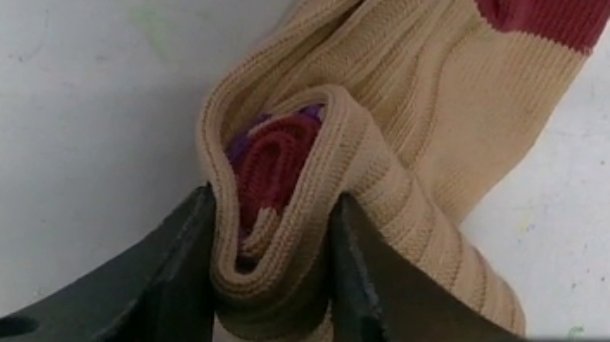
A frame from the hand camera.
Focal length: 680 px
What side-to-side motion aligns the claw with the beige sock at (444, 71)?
Centering the tool tip on the beige sock at (444, 71) calls for a sideways translation of 4.1 centimetres to the right.
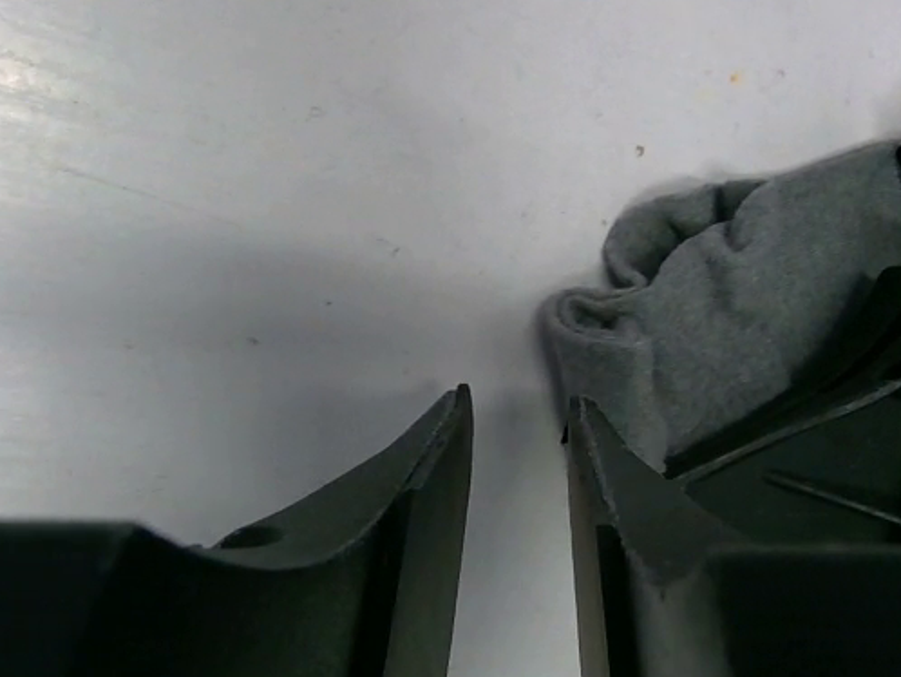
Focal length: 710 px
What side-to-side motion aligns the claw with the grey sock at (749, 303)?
Centering the tool tip on the grey sock at (749, 303) calls for a sideways translation of 6.8 centimetres to the right.
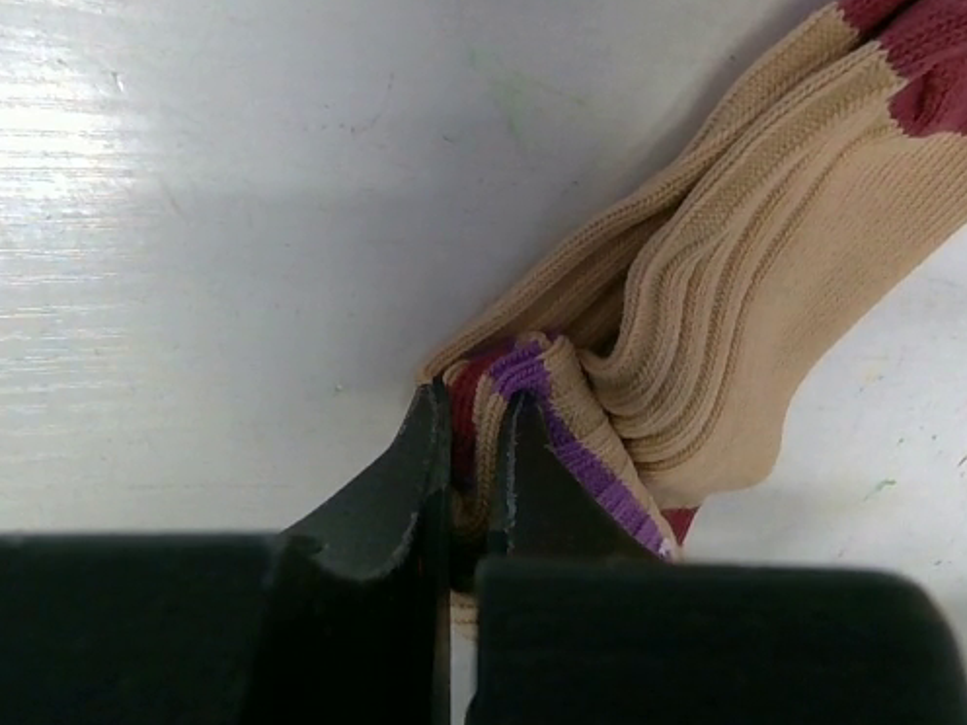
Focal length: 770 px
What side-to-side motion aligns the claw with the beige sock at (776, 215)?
Centering the tool tip on the beige sock at (776, 215) calls for a sideways translation of 5.5 centimetres to the right.
